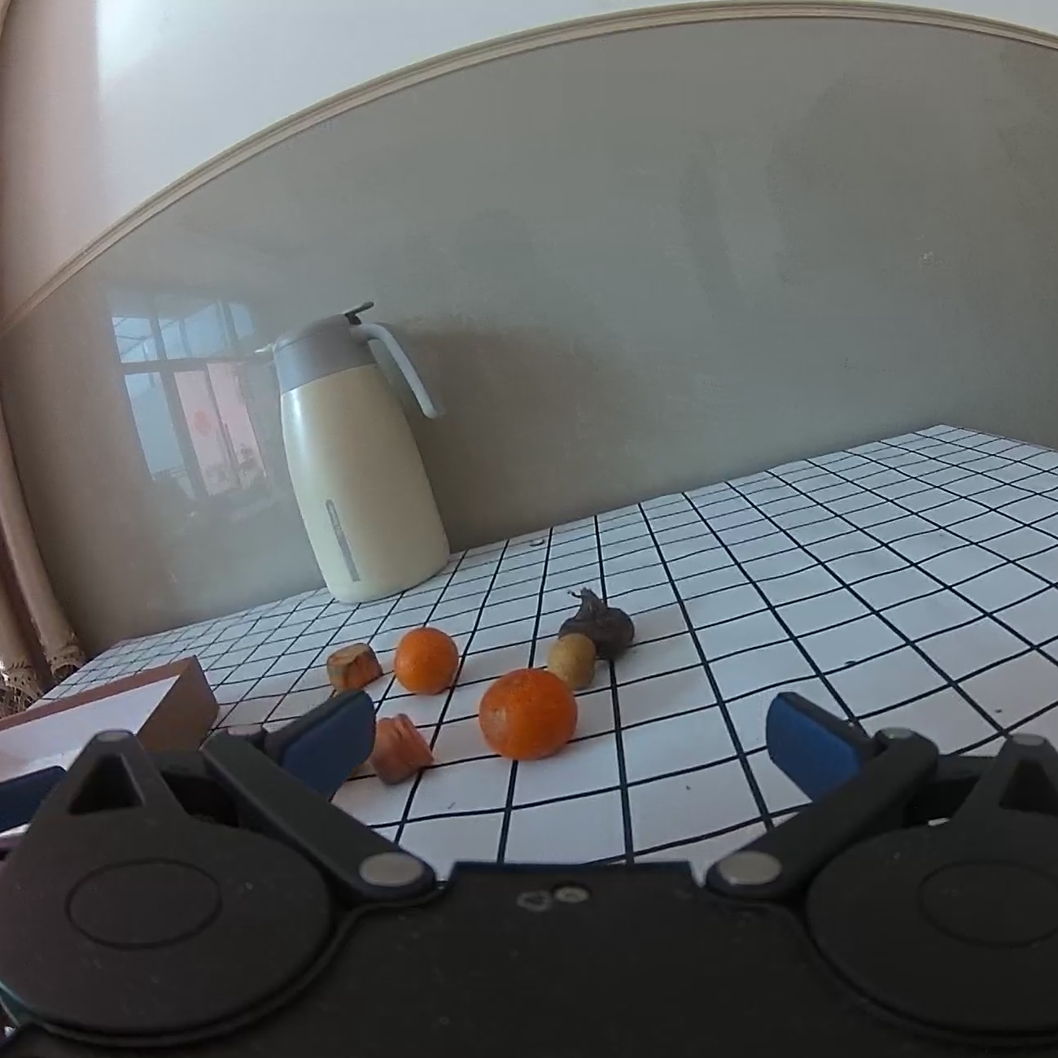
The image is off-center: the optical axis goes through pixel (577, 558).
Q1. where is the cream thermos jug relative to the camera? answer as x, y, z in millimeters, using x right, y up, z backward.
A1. (-187, 51, -516)

